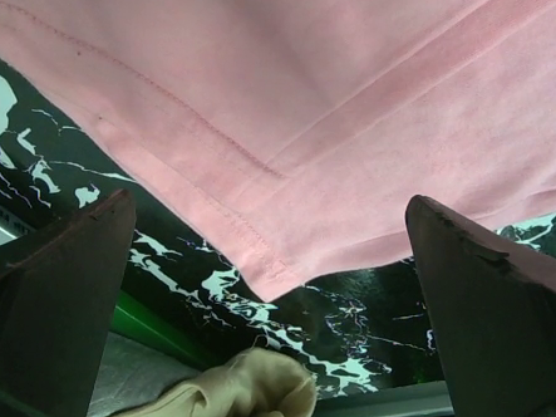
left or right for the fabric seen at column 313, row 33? Right.
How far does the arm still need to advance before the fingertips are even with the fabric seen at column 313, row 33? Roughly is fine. 37 millimeters.
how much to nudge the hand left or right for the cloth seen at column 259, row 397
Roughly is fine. 8 millimeters to the left.
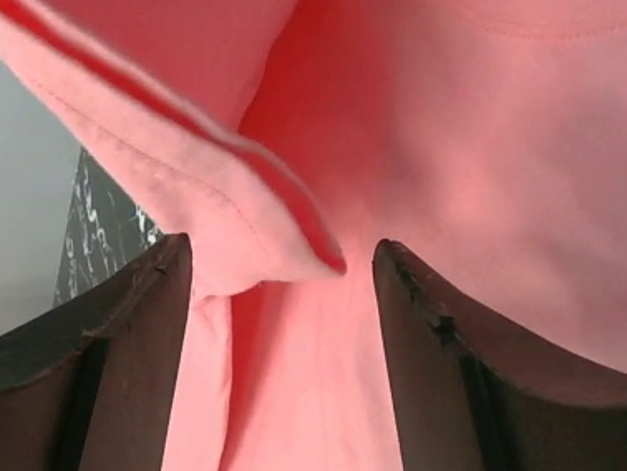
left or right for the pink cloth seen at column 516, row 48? Right.
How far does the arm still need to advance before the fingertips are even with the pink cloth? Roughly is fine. 54 millimeters.
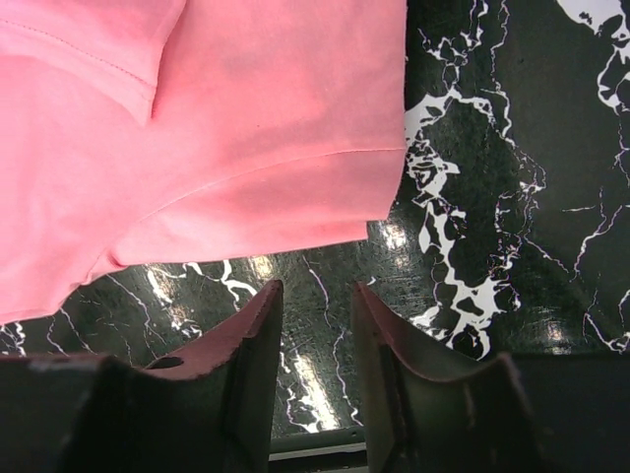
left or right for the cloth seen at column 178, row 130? Left.
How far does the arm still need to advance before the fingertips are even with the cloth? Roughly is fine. 94 millimeters.
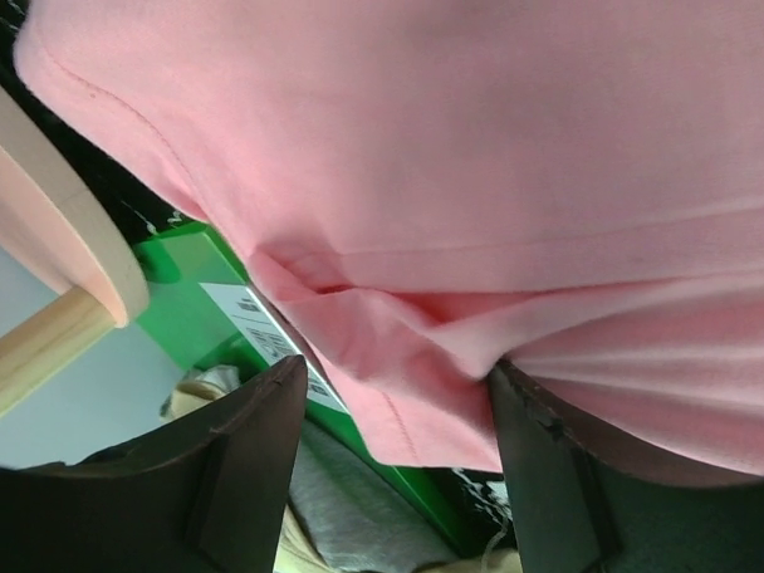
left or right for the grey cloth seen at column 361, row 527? Left.
